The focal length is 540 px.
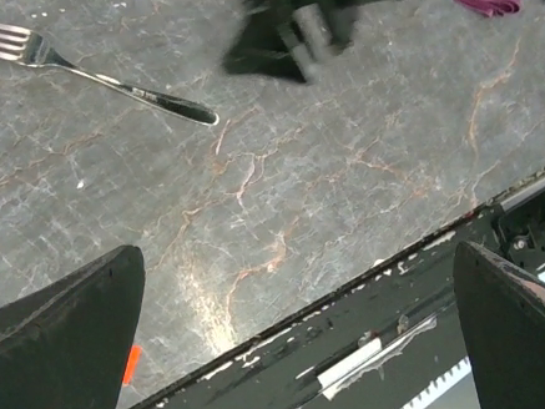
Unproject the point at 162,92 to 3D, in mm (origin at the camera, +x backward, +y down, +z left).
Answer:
(-435, -90, 87)

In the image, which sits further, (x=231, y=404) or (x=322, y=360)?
(x=322, y=360)

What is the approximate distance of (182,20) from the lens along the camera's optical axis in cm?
45.3

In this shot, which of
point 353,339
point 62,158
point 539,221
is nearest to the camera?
point 62,158

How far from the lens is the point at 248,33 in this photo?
34.0cm

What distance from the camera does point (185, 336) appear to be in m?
0.413

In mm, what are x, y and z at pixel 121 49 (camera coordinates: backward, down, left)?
(-427, -123, 118)

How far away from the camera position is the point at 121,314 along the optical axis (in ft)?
0.439

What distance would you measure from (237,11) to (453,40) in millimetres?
259

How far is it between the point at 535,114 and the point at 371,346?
1.177ft

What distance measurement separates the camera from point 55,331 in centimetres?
9.9

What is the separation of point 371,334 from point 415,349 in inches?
1.94

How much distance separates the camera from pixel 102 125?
0.412m

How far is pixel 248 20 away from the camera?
0.328 m

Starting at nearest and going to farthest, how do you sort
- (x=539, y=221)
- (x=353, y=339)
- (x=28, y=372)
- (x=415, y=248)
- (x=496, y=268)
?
(x=28, y=372) < (x=496, y=268) < (x=353, y=339) < (x=415, y=248) < (x=539, y=221)

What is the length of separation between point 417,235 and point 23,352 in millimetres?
468

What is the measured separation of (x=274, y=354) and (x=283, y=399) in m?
0.036

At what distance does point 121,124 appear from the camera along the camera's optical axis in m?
0.418

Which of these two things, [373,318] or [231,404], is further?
[373,318]

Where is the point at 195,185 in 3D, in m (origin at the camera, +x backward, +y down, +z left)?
(-0.435, -0.016, 0.061)

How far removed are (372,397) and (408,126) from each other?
0.261m

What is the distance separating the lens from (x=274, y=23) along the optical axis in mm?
310

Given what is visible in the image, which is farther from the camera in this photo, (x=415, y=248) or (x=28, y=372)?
(x=415, y=248)
